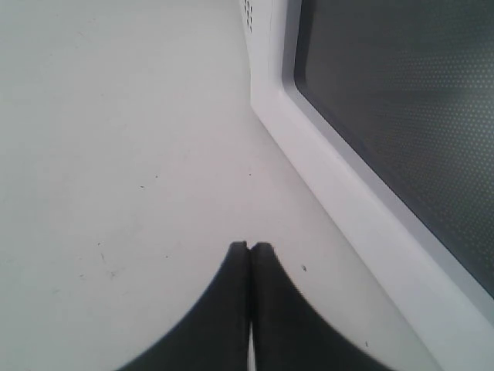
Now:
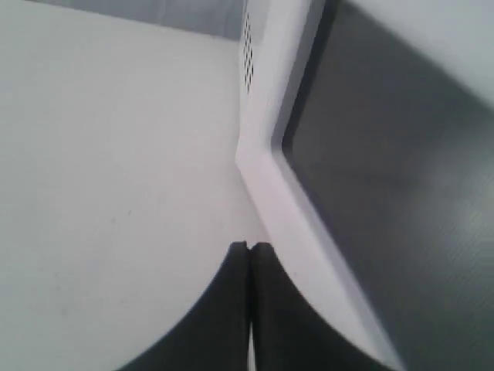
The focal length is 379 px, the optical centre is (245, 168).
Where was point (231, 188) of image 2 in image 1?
[252, 134]
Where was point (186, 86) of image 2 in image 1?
[189, 40]
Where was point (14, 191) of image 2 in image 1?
[43, 175]
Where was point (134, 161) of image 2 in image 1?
[151, 126]
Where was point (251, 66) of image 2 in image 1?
[249, 0]
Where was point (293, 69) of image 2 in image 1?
out of view
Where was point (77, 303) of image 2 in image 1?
[122, 268]
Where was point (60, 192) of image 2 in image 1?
[86, 168]
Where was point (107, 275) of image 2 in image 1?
[146, 238]
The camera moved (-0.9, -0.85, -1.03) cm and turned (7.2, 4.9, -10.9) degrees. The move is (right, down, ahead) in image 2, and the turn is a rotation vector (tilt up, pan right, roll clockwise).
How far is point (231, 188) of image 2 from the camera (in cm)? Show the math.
Same point in image 1: (252, 134)
Lens distortion: small
Corrected for the turn = (252, 134) rotated by (-7.2, -4.9, 10.9) degrees = (222, 180)
Shift in x = 222 - 231 = -9 px, too small to triangulate
Estimated depth ~ 38.6 cm
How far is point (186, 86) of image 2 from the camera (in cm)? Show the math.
Same point in image 1: (189, 40)
Lens distortion: small
Corrected for the turn = (189, 40) rotated by (-7.2, -4.9, 10.9) degrees = (179, 79)
Shift in x = 179 - 186 = -7 px, too small to triangulate
Estimated depth ~ 54.4 cm
